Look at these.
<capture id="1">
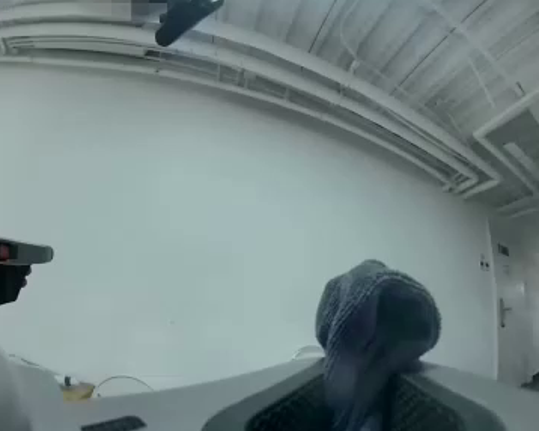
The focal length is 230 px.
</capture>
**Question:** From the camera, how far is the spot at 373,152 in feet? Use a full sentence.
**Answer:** The depth of the spot at 373,152 is 5.8 ft.

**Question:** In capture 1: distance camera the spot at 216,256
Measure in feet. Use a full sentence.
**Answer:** Measured from the camera, the spot at 216,256 is 4.1 ft away.

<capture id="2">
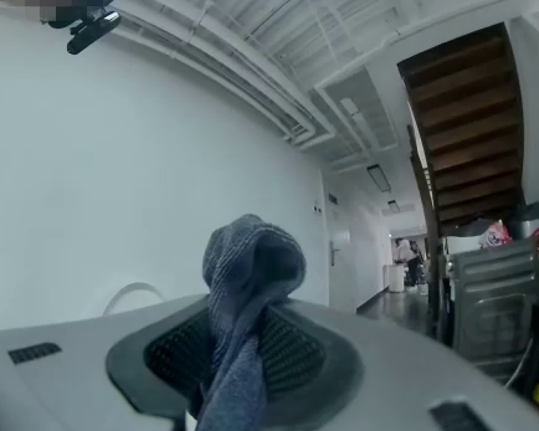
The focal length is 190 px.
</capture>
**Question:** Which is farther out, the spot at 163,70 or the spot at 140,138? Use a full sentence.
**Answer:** Comparing the spot at 140,138 and the spot at 163,70, the more distant object is the spot at 163,70.

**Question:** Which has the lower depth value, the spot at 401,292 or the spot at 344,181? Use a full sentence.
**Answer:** Of the two, the spot at 401,292 and the spot at 344,181, the one nearest the camera is the spot at 344,181.

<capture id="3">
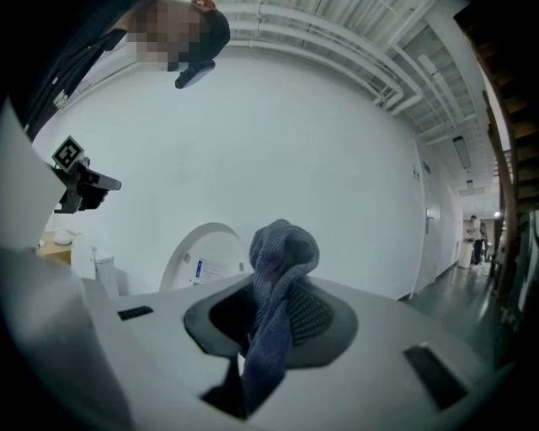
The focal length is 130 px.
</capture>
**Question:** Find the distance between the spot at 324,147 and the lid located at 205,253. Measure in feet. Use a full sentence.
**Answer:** The 3D distance between the spot at 324,147 and the lid located at 205,253 comes to 2.9 ft.

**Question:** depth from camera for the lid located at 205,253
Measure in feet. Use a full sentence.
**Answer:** From the lens, the lid located at 205,253 is about 1.7 ft away.

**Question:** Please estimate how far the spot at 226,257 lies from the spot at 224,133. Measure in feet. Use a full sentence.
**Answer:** Going straight from the spot at 226,257 to the spot at 224,133 covers 2.1 ft.

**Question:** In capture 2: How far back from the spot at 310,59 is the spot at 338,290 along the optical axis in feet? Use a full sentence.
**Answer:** The additional distance from the camera to the spot at 338,290, beyond the spot at 310,59, is 3.4 ft.

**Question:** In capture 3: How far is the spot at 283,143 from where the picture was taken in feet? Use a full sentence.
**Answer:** As far as I can tell, the spot at 283,143 is 2.2 ft from the camera.

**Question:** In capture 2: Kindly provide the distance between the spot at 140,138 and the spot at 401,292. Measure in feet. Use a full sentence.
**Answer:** The spot at 401,292 lies at a distance from the spot at 140,138 of about 19.8 ft.

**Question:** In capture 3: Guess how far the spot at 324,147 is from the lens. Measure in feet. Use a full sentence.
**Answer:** The spot at 324,147 has a depth from the camera of 2.4 ft.

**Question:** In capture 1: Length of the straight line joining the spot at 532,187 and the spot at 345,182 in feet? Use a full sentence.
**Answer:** The distance separating the spot at 532,187 and the spot at 345,182 is roughly 6.7 ft.

